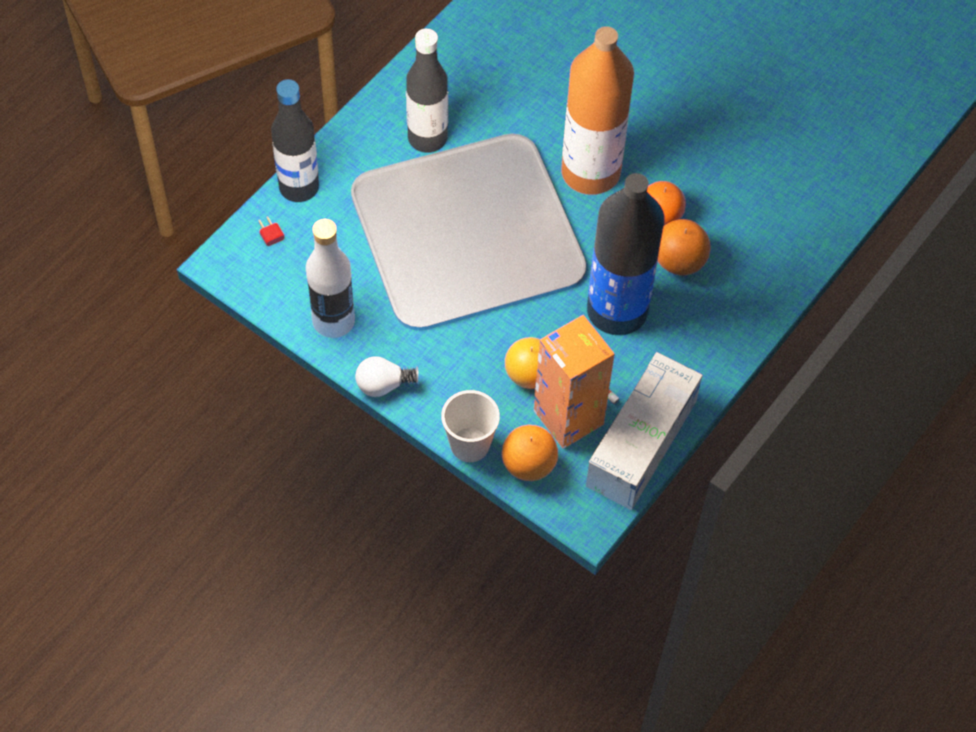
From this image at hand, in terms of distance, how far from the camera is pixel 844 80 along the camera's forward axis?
2.901 m

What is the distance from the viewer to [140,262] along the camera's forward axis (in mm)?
3809

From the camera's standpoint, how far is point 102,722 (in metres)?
3.337

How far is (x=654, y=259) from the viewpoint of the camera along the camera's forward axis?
8.298 ft

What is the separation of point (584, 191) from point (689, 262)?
0.213 meters

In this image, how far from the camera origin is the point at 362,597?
346.3 centimetres

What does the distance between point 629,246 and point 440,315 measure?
0.337 m

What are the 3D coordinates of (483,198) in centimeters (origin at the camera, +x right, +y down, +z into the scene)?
(-0.7, -24.6, 277.7)

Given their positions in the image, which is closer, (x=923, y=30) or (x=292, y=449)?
(x=923, y=30)

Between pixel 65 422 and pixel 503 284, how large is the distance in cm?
126.3

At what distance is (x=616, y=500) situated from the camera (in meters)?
2.537

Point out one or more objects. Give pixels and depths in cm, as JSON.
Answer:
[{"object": "bulb", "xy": [382, 376], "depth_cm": 257.3}, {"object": "bottle", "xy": [625, 258], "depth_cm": 249.6}]

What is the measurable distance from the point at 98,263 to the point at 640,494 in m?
1.646

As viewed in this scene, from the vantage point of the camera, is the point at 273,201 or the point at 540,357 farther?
the point at 273,201

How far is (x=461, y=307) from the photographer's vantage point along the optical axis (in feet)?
8.807

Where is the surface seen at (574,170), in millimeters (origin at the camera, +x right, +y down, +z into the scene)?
(126, -284, 2751)

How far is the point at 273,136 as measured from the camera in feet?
8.712
